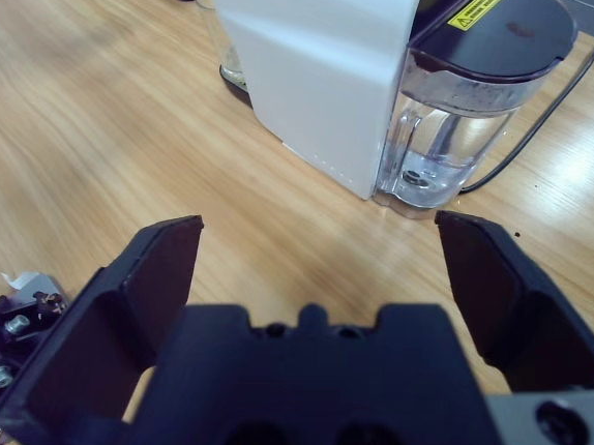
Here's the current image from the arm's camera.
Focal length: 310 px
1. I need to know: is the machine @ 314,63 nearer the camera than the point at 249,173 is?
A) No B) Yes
B
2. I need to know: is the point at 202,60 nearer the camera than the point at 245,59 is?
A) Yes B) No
B
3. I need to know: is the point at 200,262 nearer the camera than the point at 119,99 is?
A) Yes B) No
A
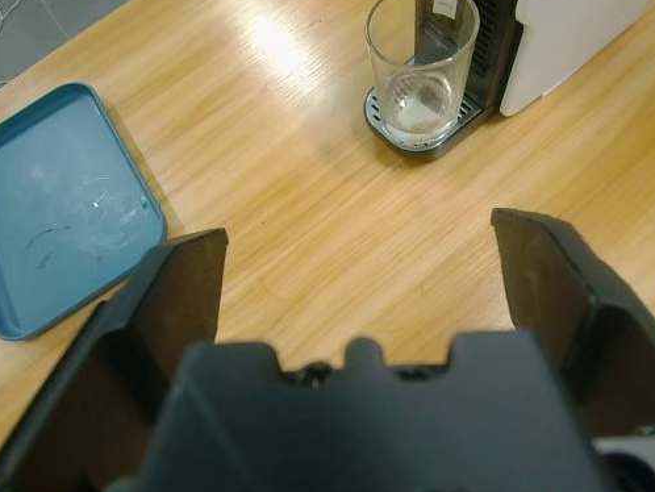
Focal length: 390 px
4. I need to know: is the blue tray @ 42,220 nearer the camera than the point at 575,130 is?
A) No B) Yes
A
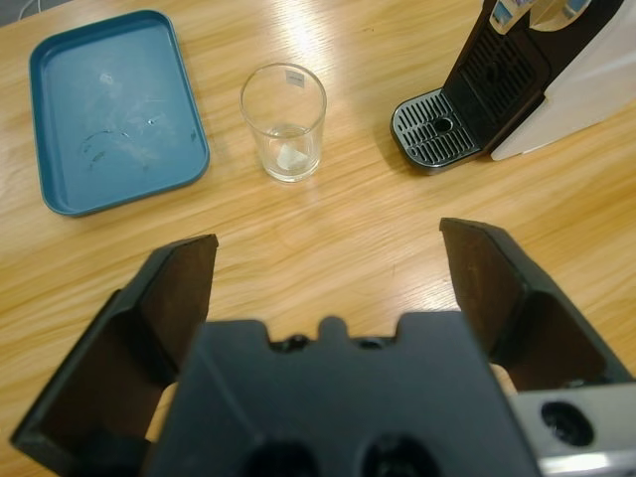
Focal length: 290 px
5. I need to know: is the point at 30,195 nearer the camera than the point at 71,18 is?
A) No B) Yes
B
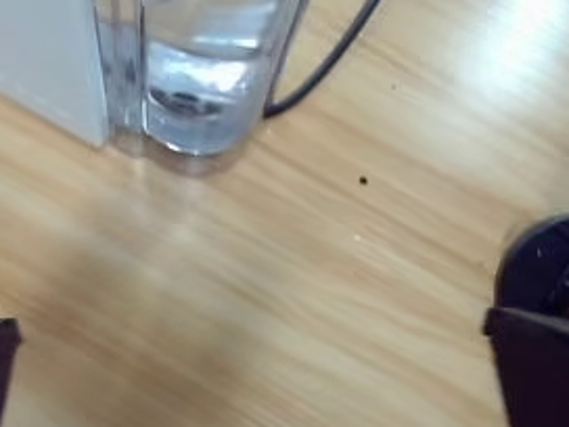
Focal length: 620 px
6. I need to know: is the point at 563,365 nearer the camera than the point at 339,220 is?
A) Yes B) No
A
